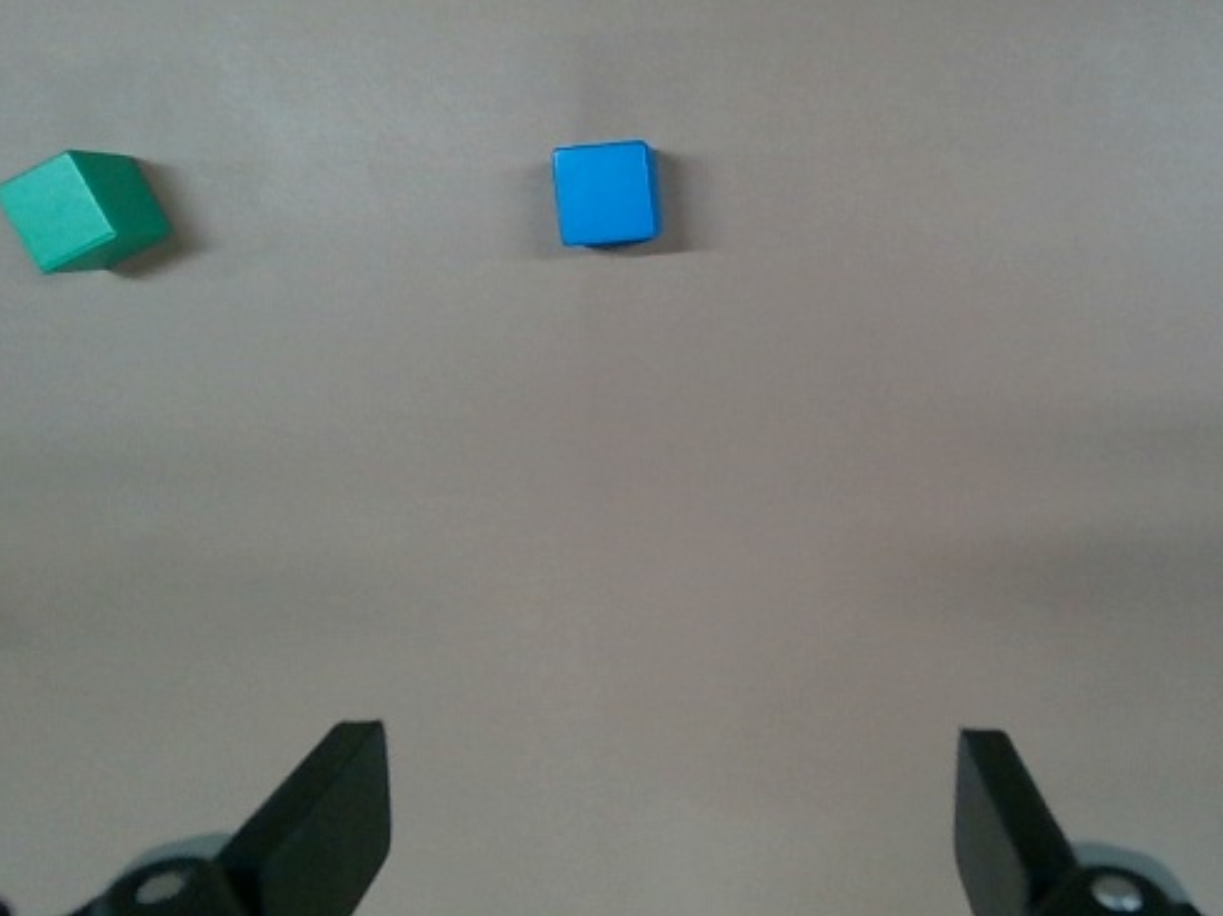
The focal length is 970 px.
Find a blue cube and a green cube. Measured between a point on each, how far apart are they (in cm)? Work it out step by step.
Blue cube: pixel (603, 181), depth ≈ 49.0 cm
Green cube: pixel (81, 208), depth ≈ 49.9 cm
Gap across the image ≈ 27.4 cm
Depth gap = 49.9 - 49.0 = 0.9 cm
Straight-line distance = √(gap across the image² + depth gap²) = √(27.4² + 0.9²) = 27.4 cm
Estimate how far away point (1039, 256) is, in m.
0.546
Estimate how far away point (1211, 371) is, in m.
0.555
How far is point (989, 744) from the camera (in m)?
0.138
